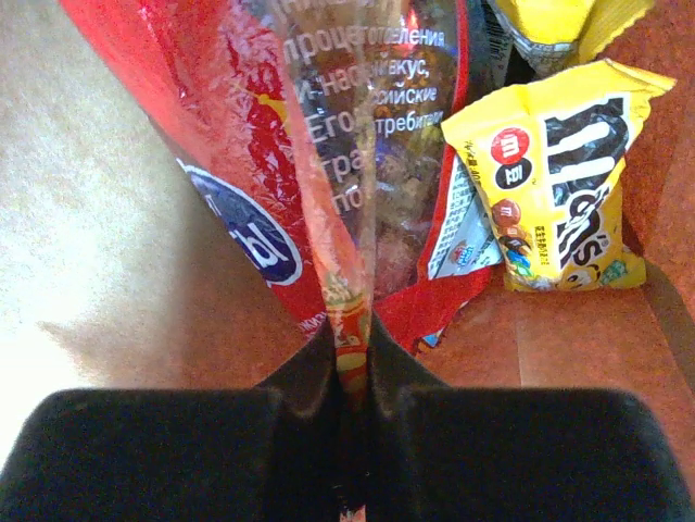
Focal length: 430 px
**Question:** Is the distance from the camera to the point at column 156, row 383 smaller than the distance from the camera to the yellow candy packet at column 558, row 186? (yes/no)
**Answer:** no

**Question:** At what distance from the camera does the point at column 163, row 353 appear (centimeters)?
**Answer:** Close to 19.0 cm.

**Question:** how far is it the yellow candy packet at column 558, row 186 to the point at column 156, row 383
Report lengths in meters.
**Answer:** Roughly 0.185 m in a straight line.

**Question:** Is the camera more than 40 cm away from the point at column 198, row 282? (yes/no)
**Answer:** no

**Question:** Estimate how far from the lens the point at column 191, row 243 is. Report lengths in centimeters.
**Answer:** I'd say 18.4 cm.

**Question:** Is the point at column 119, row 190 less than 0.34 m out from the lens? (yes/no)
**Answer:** yes

